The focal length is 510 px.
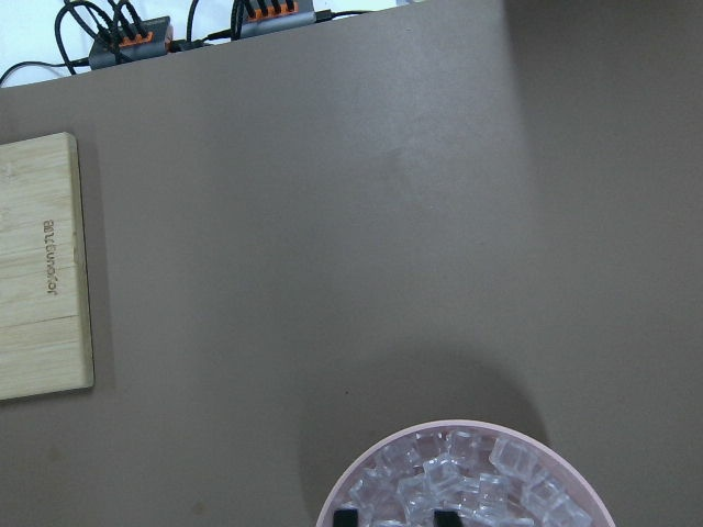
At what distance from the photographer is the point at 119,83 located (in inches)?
19.68

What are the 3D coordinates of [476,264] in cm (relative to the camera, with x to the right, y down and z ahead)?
(10.6, 0.2, 43.6)

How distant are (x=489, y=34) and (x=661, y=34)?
149 mm

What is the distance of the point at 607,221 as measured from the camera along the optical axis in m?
0.428

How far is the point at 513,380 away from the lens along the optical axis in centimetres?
42.0

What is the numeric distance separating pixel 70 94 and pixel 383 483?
1.529 ft

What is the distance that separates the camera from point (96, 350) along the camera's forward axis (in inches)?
18.29

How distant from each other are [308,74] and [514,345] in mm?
308

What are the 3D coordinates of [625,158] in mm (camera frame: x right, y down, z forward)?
(233, -88, 433)

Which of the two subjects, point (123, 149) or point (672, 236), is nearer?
point (672, 236)

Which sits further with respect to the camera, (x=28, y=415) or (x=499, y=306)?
(x=28, y=415)

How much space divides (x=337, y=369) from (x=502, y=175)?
222mm

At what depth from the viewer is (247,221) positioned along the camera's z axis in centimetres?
46.5

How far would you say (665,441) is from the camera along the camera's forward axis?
399mm

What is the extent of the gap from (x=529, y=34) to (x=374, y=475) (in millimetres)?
398

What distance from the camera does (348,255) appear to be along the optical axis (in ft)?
1.476

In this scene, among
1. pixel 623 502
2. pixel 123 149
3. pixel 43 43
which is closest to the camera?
pixel 623 502

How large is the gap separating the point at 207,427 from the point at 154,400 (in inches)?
2.15

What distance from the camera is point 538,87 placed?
1.477 feet

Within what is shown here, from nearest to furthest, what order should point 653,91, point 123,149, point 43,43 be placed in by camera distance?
point 653,91
point 123,149
point 43,43

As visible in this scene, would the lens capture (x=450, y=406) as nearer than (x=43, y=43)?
Yes

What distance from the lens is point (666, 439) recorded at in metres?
0.400

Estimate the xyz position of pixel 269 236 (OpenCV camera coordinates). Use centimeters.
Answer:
(-7.5, -2.3, 46.1)
